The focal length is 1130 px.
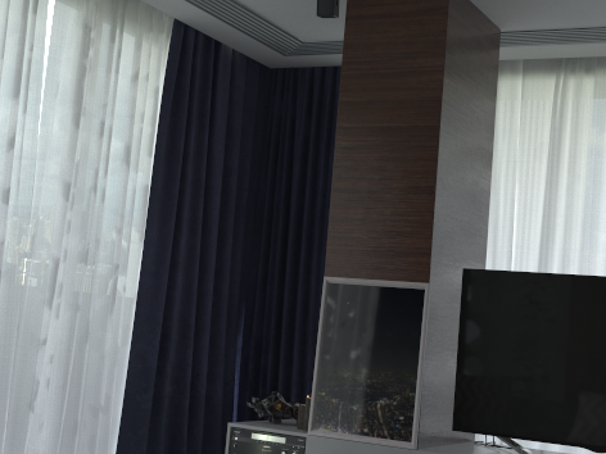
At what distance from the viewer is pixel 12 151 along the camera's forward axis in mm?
4900

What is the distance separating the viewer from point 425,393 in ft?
16.2

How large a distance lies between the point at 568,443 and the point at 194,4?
9.06ft

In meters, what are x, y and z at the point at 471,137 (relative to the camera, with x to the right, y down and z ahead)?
(0.79, -0.42, 5.39)

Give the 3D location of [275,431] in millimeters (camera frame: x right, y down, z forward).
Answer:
(-127, 922, 5163)

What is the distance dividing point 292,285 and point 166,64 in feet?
5.11

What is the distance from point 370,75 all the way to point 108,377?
2.02 meters

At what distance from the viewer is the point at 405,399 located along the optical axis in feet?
16.0

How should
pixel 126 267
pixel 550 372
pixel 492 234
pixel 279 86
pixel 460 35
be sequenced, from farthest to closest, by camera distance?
1. pixel 279 86
2. pixel 492 234
3. pixel 126 267
4. pixel 460 35
5. pixel 550 372

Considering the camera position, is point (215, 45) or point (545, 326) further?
point (215, 45)

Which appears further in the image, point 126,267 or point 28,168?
point 126,267

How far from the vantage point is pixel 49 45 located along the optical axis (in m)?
5.18

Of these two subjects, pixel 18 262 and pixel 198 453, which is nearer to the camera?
pixel 18 262

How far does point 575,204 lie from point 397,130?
1.60 metres

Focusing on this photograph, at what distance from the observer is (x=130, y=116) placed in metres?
5.71

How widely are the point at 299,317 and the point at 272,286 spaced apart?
28 centimetres

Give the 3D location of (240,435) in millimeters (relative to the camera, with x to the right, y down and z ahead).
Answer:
(-289, 957, 5250)

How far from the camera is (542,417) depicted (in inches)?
189

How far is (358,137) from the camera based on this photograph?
5.15 meters

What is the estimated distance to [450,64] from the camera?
5083 mm

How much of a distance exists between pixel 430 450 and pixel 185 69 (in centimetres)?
251

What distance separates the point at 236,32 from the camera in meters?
6.22

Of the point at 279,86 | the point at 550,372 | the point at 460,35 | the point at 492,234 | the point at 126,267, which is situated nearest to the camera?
the point at 550,372
